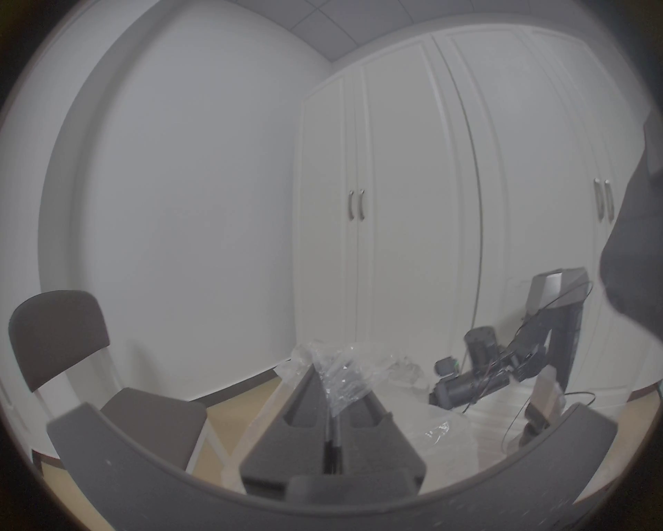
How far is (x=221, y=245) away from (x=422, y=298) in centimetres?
91.8

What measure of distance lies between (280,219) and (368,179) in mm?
658

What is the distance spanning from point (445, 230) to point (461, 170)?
0.601ft

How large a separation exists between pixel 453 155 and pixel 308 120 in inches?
29.27

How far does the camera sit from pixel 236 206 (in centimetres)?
85.5

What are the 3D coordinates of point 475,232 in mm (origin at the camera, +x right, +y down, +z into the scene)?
(390, -90, 396)

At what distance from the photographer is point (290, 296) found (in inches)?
46.26

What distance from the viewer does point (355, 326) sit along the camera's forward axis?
2.238ft

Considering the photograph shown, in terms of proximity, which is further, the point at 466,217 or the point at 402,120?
the point at 402,120

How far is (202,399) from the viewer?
2.345 ft

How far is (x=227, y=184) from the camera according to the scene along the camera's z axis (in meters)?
0.803

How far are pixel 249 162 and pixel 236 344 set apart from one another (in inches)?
40.88

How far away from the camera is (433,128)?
16.84 inches

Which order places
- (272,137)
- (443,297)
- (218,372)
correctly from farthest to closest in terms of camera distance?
1. (272,137)
2. (218,372)
3. (443,297)

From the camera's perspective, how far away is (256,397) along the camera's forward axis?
2.912 feet

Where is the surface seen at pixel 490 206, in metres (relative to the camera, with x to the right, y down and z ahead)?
(0.424, -0.156, 0.361)

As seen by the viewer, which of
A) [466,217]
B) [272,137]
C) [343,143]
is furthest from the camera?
[272,137]

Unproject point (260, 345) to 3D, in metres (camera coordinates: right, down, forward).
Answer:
(-0.440, 0.496, 1.016)

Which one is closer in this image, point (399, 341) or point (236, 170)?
point (399, 341)

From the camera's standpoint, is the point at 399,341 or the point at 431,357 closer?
the point at 431,357

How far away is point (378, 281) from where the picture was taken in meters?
0.605

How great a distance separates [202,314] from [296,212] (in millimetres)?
702

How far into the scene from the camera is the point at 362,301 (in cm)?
65.3
